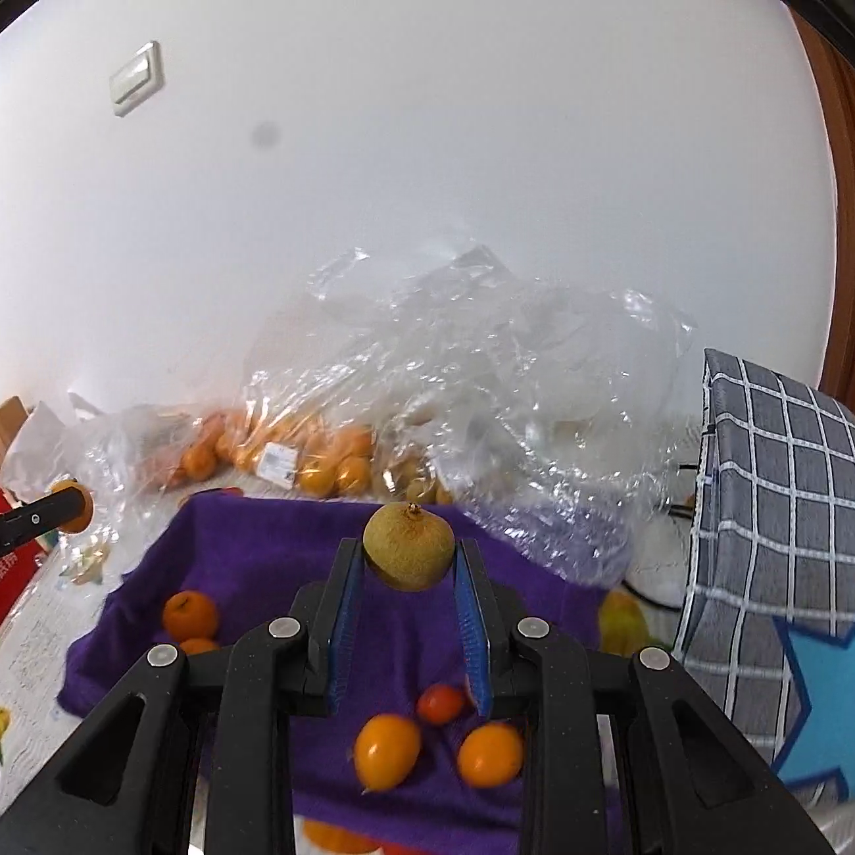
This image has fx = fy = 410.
Sliding the large plastic bag seen at [519, 399] over to the brownish-green fruit seen at [409, 547] would move it in the image in this vertical direction: down.
the depth move for the brownish-green fruit seen at [409, 547] to reach the large plastic bag seen at [519, 399], relative to the camera, is farther
